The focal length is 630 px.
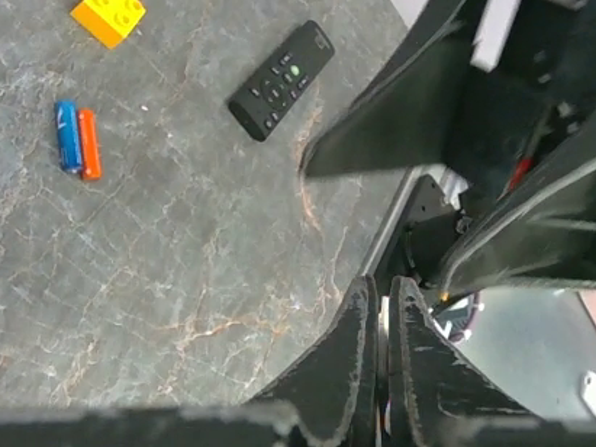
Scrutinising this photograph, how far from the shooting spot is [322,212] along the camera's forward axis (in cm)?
53.6

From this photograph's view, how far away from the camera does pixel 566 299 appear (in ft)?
2.810

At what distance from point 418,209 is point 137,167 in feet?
0.993

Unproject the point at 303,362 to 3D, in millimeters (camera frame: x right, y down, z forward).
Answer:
(1, 20, 94)

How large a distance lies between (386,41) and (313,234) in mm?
289

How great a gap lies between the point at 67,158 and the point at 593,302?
2.519ft

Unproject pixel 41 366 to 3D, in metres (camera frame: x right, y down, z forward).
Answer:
(-0.131, 0.074, 0.349)

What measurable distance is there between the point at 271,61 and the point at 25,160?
223 millimetres

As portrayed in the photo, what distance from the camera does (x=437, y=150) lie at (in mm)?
276

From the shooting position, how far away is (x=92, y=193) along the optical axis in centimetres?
39.5

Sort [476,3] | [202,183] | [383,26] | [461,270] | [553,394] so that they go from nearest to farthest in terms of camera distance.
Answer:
[461,270] → [476,3] → [202,183] → [383,26] → [553,394]

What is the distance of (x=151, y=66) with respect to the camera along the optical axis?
17.84 inches

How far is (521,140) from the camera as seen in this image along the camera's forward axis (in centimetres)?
24.4

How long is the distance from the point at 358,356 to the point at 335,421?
0.025 m

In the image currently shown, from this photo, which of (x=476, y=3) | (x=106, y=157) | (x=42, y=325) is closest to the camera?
(x=476, y=3)

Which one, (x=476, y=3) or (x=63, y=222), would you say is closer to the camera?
(x=476, y=3)

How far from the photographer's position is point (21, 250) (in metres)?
0.358

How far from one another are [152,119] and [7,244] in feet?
0.427

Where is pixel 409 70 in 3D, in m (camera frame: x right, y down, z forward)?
(0.044, -0.060, 0.239)

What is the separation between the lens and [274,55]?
1.736 ft

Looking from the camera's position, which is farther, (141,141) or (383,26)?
(383,26)

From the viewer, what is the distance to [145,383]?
386 millimetres
